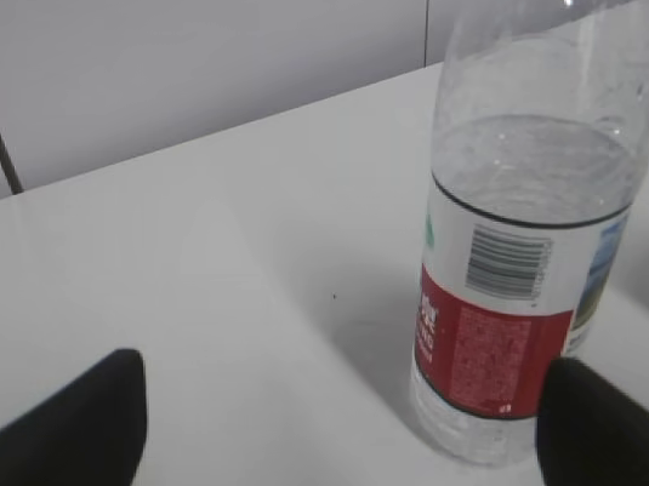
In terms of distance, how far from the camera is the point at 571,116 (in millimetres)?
160

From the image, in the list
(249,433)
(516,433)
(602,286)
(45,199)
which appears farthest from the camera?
(45,199)

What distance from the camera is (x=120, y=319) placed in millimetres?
312

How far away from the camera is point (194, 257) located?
350 mm

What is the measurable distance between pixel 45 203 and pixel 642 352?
364mm

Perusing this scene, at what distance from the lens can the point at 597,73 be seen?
6.27 inches

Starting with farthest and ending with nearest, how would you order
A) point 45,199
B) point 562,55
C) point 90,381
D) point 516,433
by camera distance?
point 45,199, point 516,433, point 562,55, point 90,381

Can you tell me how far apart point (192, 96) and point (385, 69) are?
0.664 ft

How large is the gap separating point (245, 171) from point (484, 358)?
10.53 inches

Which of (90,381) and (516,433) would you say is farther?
(516,433)

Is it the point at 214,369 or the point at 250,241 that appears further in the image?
the point at 250,241

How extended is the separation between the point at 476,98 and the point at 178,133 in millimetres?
352

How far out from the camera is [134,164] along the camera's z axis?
17.33 inches

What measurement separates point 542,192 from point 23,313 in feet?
0.890

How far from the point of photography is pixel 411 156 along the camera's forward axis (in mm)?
434

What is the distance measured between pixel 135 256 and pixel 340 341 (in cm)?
13.9

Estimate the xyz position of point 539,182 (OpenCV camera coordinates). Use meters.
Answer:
(0.060, -0.017, 0.164)

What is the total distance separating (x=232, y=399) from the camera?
0.269 m

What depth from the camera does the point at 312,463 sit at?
0.242 m

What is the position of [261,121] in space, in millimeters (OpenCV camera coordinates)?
(-52, -100, 490)

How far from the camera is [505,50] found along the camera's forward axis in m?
0.160

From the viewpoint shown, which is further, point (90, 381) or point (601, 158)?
point (601, 158)

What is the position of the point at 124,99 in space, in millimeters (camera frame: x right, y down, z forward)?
(-146, -104, 437)
